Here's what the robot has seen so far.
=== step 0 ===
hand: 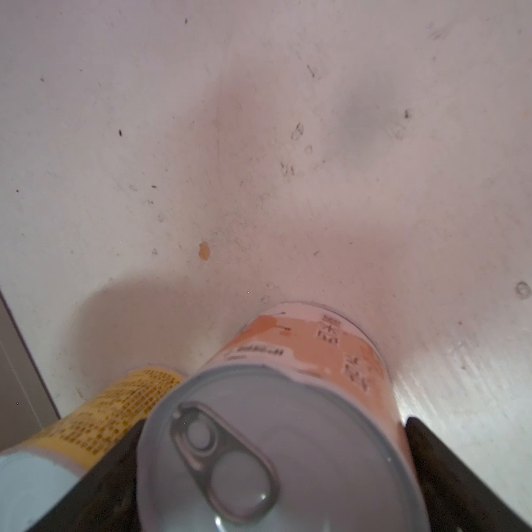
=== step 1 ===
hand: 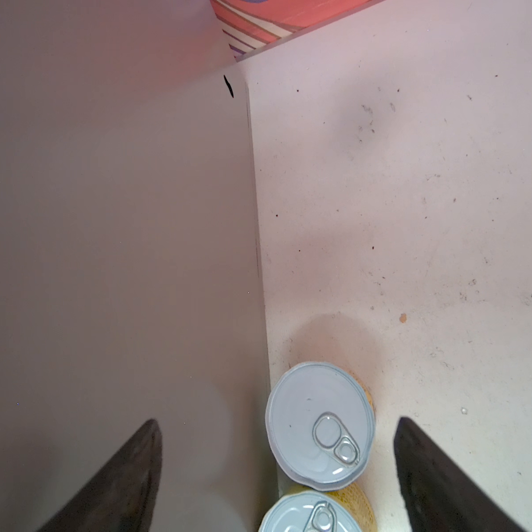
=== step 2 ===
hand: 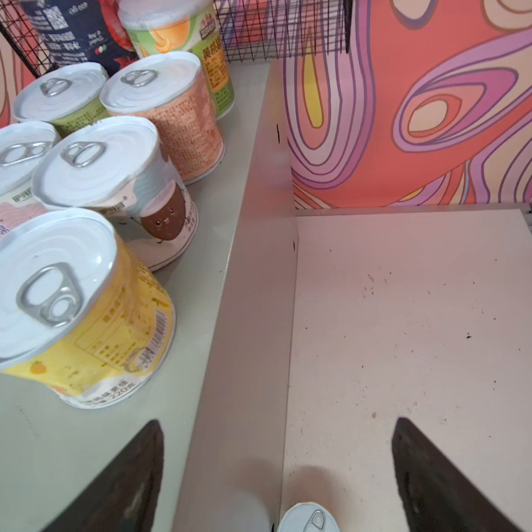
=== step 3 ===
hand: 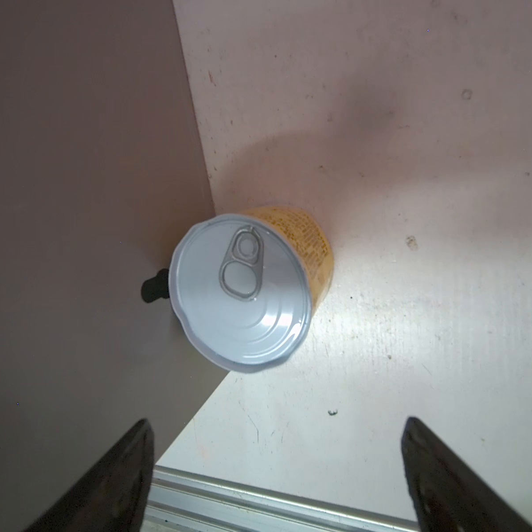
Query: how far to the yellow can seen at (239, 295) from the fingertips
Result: approximately 6.3 cm
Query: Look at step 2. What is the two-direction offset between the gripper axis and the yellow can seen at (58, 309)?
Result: 8.4 cm to the left; 1.9 cm up
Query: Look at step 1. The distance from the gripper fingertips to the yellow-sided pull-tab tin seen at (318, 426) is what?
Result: approximately 12.7 cm
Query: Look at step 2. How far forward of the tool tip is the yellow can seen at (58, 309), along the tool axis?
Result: approximately 3.8 cm
